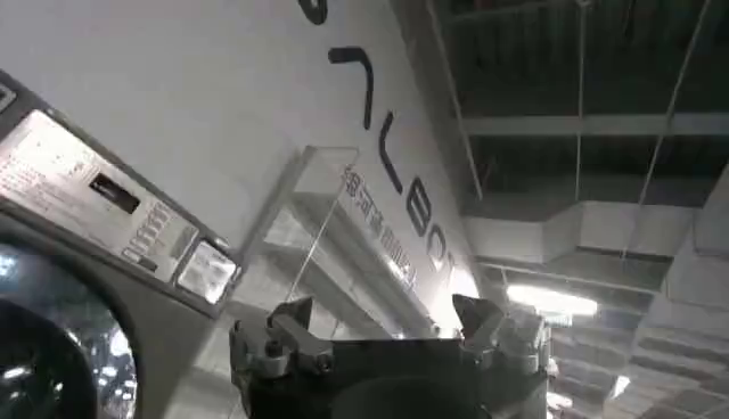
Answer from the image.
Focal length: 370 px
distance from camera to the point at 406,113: 2.3 m.
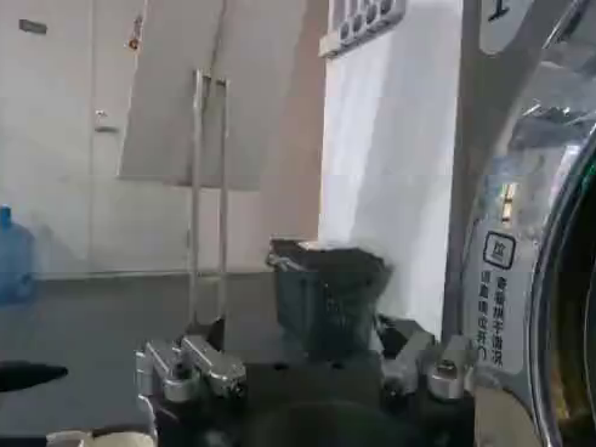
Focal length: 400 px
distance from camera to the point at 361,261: 1.7 m.
